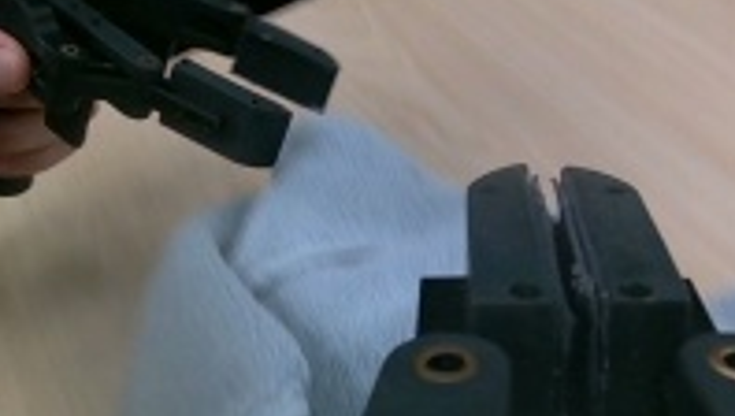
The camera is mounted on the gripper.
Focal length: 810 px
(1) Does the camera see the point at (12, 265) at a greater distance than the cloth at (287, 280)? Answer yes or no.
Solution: yes
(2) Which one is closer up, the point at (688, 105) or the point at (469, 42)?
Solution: the point at (688, 105)
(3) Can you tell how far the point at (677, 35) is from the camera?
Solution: 36.5 centimeters
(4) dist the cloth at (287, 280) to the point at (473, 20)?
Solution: 19.6 centimeters
